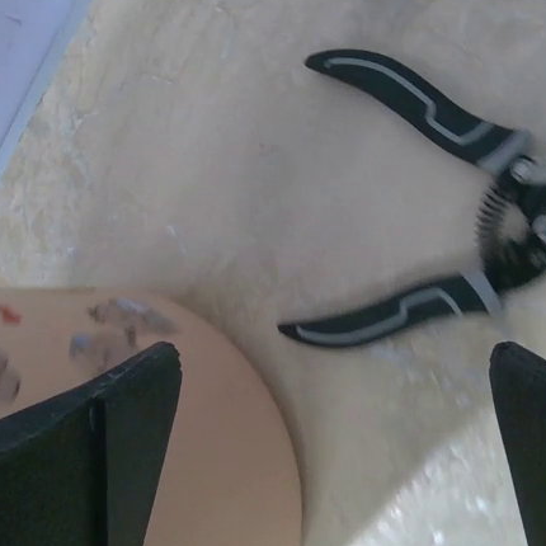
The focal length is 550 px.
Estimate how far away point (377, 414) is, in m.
0.254
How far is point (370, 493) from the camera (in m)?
0.259
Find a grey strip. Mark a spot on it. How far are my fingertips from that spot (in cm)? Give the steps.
Where the fingertips would meet: pixel (334, 352), depth ≈ 15.0 cm
Grey strip: pixel (497, 160), depth ≈ 21.8 cm
Forward = object depth - fingertip depth = 21.8 - 15.0 = 6.8 cm
Right of the fingertips ≈ 6.3 cm
Down from the fingertips ≈ -6.9 cm
Straight-line distance = √(forward² + right² + down²) = √(6.8² + 6.3² + (-6.9)²) = 11.6 cm
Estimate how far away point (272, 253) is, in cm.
27.1
